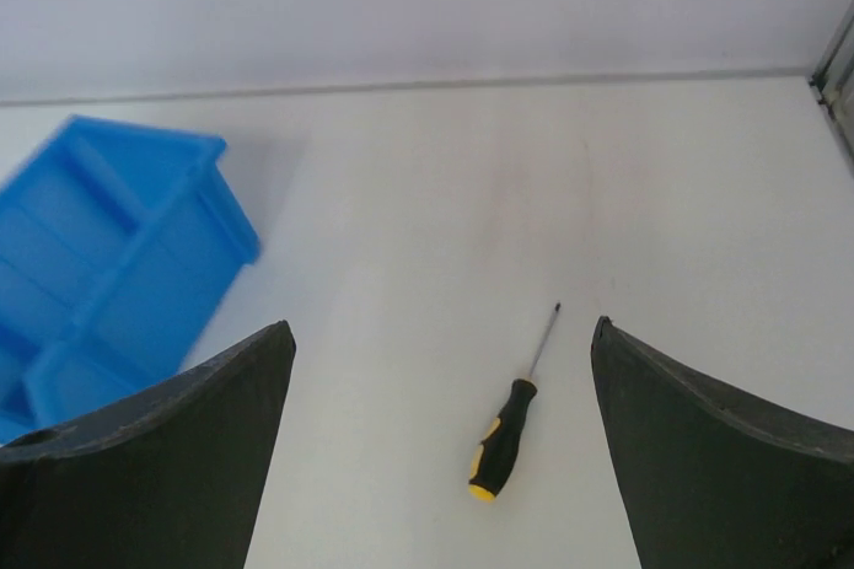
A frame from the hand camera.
In the pointing direction, the distance still to close between the jaws and the screwdriver at <497, 449> is 3.8 cm.
The TCP must translate sideways to align with the screwdriver at <497, 449>, by 3.4 cm right.
